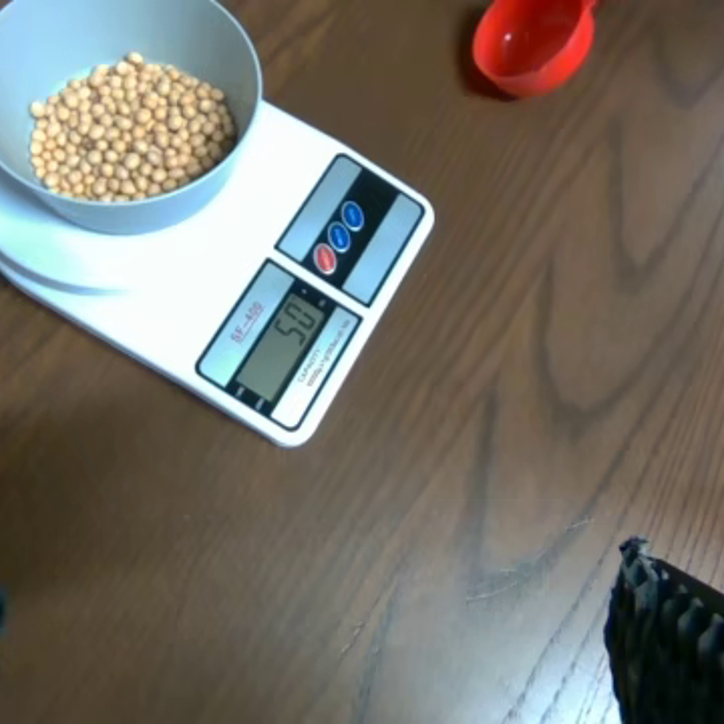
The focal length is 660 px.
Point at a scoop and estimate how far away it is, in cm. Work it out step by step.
Pixel: (531, 43)
Opposite edges: (473, 48), (588, 48)
Apparent span = 588 - 473 = 115 px
True span ≈ 6.3 cm
Distance = focal length · true span / apparent span = 660 · 6.3 / 115 = 36.2 cm
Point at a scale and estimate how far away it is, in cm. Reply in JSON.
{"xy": [240, 298], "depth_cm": 31.1}
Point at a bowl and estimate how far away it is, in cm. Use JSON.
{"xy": [49, 39], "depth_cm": 29.4}
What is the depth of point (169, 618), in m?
0.283
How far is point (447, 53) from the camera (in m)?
0.403
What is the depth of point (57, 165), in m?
0.294
